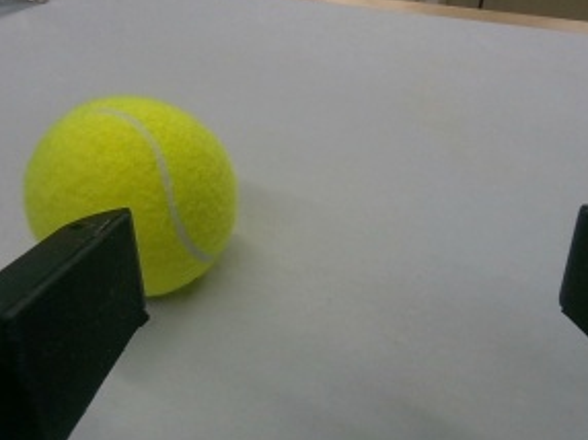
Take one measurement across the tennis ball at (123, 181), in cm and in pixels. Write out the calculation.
Actual size: about 6.2 cm
Edge pixels: (42, 139), (230, 237)
Size in pixels = sqrt((230 - 42)^2 + (237 - 139)^2) = 212 px
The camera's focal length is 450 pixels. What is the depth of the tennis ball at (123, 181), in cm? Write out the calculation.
Distance = focal length * actual size / size in pixels = 450 * 6.2 / 212 = 13.2 cm
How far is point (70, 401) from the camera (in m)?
0.07
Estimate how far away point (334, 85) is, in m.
0.28
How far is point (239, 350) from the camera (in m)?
0.14
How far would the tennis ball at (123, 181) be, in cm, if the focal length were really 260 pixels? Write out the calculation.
Distance = focal length * actual size / size in pixels = 260 * 6.2 / 212 = 7.6 cm
